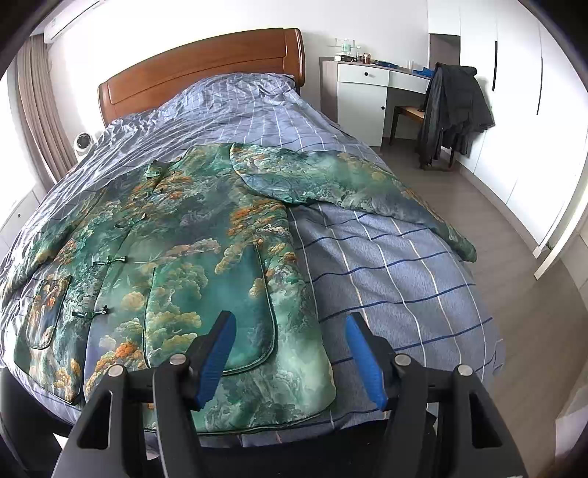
Which is farther out, pixel 412,368 or pixel 249,387? Tell me briefly. Looks like pixel 249,387.
Which is farther out, pixel 315,377 or pixel 129,229? Tell me briefly. Looks like pixel 129,229.
Which is farther out, pixel 318,289 or pixel 307,368? Tell me briefly. Looks like pixel 318,289.
What's the range from the camera to pixel 464,199? Use millimeters. Tell me briefly. Estimated at 1255 millimeters.
Between pixel 315,377 and pixel 249,387, how far is it? Use millimeters. Answer in a sentence. It comes to 52 millimeters.
How far apart, point to point, are pixel 307,368 and pixel 318,289? Use millimeters. Answer in a sentence. I'd say 98 millimeters.
